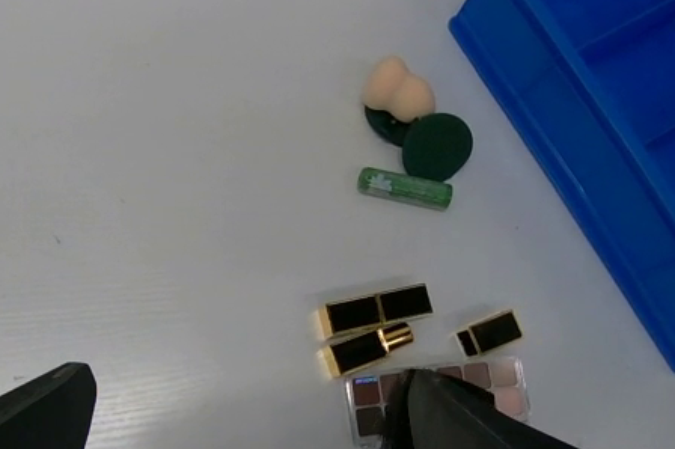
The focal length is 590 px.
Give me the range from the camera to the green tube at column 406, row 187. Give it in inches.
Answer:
about 16.9 inches
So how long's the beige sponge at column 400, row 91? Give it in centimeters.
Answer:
about 5.3 centimeters
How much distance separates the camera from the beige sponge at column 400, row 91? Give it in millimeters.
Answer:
about 421 millimeters
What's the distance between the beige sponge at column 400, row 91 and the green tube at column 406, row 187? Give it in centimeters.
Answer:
about 6.8 centimeters
